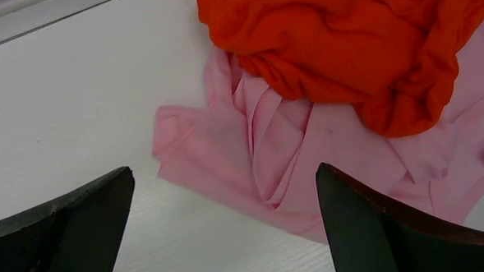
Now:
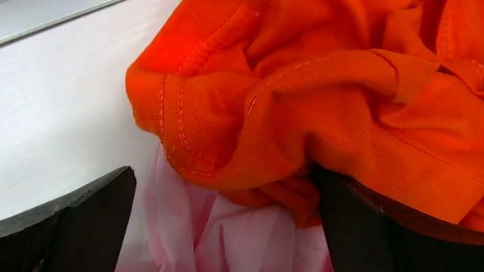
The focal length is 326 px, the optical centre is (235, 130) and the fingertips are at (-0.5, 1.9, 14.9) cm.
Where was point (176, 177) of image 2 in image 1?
[226, 58]
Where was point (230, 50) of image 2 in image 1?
out of view
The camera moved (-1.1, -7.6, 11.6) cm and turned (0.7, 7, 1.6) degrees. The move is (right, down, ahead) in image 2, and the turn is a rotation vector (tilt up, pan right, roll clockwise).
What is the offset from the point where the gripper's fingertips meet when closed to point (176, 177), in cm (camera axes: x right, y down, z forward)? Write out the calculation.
Same point in image 1: (226, 58)
Lens distortion: small
With the camera's turn undone = (226, 58) rotated by (-0.7, -7, -1.6) degrees = (184, 62)
Shift in y = 62 − 177 = -115 px
Pixels from centre = 62 − 130 = -68 px
Depth = (focal length × move down − pixels from centre × move ahead) ÷ shift = (326 × (-7.6) − (-68) × 11.6) ÷ (-115) = (-2477.6 − (-788.8)) ÷ (-115) = -1688.8 ÷ (-115) = 14.7 cm
Right of the camera = (x − centre x) × depth ÷ focal length = (176 − 235) × 14.7 ÷ 326 = -2.7 cm
Down from the camera = (y − centre y) × depth ÷ focal length = (177 − 130) × 14.7 ÷ 326 = 2.1 cm
Offset = (right, down, depth) − fingertips = (-2.7, 2.1, 14.7) − (-0.5, 1.9, 14.9) = (-2.2, 0.2, -0.2) cm
If I closed now, would that point be between the fingertips? maybe
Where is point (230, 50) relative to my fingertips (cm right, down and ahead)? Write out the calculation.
Same point in image 1: out of view, so can't triangulate
Depth by eye ≈ 13.4 cm
Right of the camera = (x − centre x) × depth ÷ focal length = (230 − 235) × 13.4 ÷ 326 = -0.2 cm
Down from the camera = (y − centre y) × depth ÷ focal length = (50 − 130) × 13.4 ÷ 326 = -3.3 cm
Offset = (right, down, depth) − fingertips = (-0.2, -3.3, 13.4) − (-0.5, 1.9, 14.9) = (0.3, -5.2, -1.5) cm
If I closed now, would that point be between the fingertips? no
